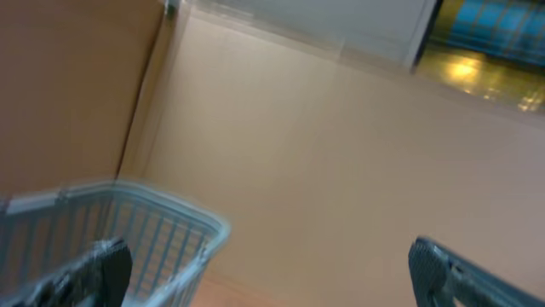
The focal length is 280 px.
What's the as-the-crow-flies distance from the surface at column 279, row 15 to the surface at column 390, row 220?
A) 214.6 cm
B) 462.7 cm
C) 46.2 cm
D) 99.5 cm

A

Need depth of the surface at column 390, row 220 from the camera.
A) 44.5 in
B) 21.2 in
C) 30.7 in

C

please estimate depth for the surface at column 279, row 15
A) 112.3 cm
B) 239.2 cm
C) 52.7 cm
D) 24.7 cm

B

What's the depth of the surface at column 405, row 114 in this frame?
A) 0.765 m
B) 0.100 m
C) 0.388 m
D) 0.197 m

A

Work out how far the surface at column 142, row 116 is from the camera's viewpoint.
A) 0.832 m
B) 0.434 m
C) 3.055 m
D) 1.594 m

A

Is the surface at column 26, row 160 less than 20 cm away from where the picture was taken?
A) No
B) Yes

A

